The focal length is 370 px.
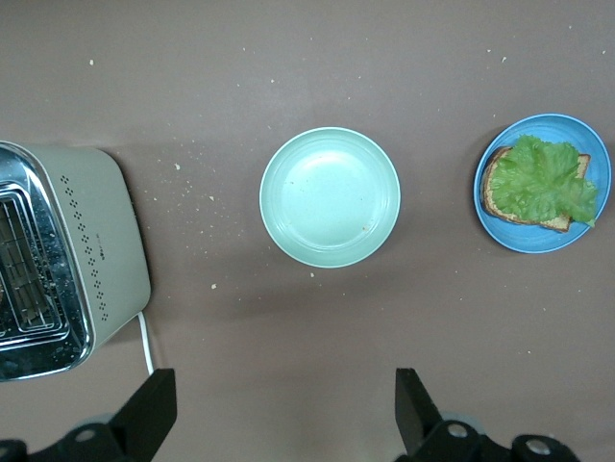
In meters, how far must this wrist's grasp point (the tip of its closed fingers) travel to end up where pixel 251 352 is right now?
0.45

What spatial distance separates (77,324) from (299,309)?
297 mm

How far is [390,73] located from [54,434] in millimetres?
775

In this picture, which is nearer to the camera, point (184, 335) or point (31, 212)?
point (31, 212)

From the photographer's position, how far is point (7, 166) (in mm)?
352

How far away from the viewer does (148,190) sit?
539 millimetres

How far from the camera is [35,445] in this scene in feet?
2.01

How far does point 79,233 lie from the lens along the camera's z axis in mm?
394

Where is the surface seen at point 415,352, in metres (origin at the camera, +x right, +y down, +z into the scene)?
(0.168, 0.188, 0.595)

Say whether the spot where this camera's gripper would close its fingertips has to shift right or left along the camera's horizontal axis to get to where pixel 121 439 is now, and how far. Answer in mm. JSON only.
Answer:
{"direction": "left", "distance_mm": 46}

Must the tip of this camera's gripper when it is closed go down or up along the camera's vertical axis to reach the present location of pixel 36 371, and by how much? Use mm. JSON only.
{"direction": "down", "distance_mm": 82}

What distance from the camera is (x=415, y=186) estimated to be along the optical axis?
21.51 inches

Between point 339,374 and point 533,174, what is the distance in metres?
0.41

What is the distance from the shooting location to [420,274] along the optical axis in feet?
1.87

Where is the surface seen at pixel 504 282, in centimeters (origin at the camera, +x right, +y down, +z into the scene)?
(30.1, 7.4, 57.6)

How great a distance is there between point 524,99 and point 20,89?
0.71 metres

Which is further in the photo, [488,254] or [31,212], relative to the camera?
[488,254]

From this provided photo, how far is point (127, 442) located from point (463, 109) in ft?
1.81

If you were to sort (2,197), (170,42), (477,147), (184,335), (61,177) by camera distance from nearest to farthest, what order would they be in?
(2,197)
(61,177)
(170,42)
(477,147)
(184,335)

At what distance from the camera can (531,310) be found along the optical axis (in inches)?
23.03

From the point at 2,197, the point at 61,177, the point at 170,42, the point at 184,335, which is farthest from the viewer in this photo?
the point at 184,335

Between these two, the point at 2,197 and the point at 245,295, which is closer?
the point at 2,197

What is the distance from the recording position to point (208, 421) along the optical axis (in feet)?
2.00

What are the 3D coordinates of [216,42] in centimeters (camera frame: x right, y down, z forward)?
(-12.8, -26.2, 50.4)

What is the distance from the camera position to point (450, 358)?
0.60 m

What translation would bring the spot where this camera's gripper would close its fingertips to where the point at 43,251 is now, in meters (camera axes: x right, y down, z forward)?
(-0.256, -0.046, 0.204)

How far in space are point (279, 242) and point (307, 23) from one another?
0.30 m
